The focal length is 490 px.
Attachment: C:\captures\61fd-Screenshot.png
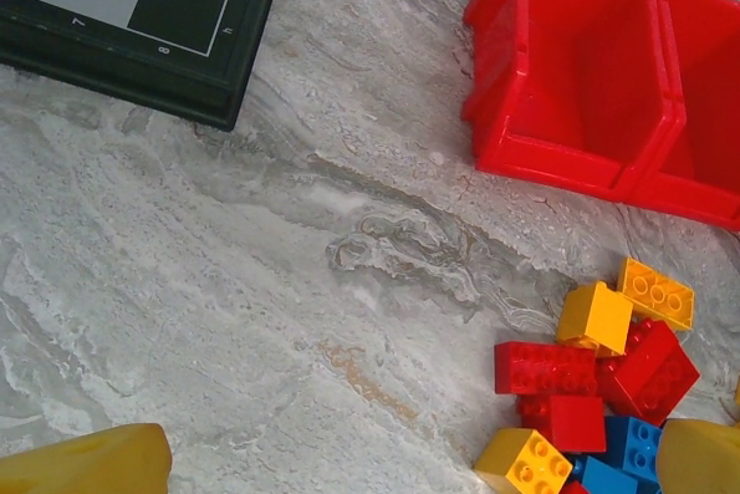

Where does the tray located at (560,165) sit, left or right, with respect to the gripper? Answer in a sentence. Relative to the gripper, the tray located at (560,165) is on the right.
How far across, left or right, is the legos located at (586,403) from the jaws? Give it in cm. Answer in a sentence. To line the gripper up with the legos located at (586,403), it needs to move 10.8 centimeters right.
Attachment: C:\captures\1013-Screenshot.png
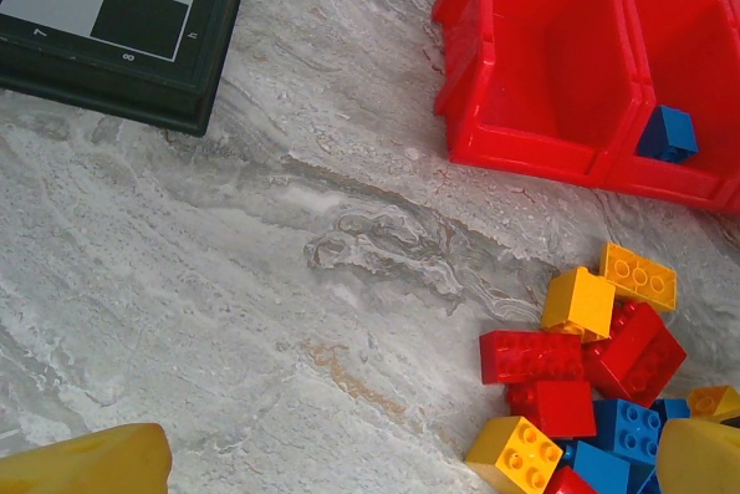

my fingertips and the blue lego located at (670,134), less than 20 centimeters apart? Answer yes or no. No.
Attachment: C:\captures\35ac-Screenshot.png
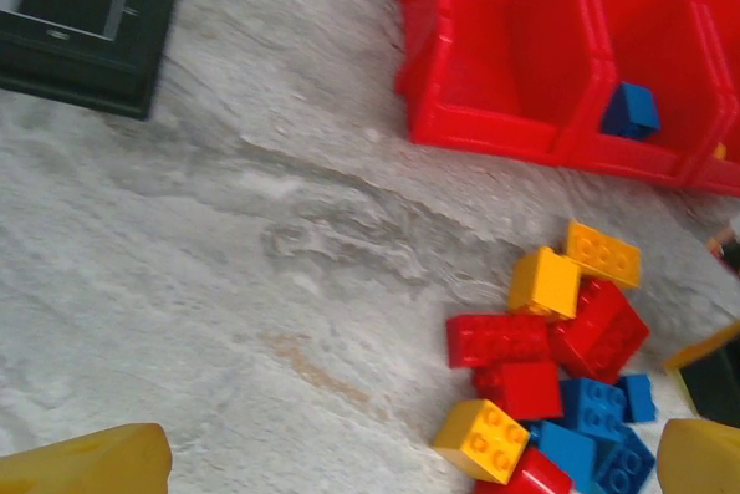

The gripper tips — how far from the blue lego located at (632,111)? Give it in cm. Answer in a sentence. The distance from the fingertips to the blue lego located at (632,111) is 38.5 centimeters.
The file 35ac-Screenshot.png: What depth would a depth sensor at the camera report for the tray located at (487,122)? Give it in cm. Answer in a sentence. The tray located at (487,122) lies at roughly 31.7 centimeters from the camera.
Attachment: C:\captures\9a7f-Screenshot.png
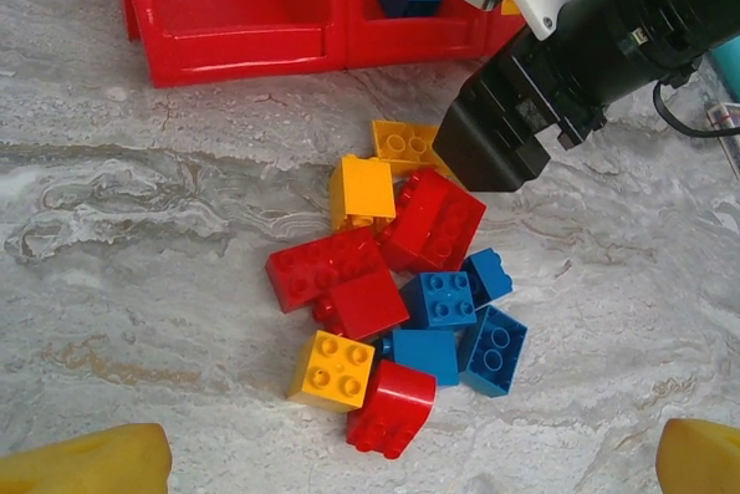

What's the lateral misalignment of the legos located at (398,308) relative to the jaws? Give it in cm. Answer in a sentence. The side offset from the fingertips to the legos located at (398,308) works out to 0.6 centimeters left.
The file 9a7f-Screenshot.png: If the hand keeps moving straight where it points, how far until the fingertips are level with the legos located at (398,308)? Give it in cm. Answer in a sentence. The legos located at (398,308) lies ahead of the gripper tips, along the gripper axis, by 16.9 centimeters.
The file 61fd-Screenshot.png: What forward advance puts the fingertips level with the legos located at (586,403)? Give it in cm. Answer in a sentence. Along where the gripper points, the separation between its tips and the legos located at (586,403) is 16.2 centimeters.
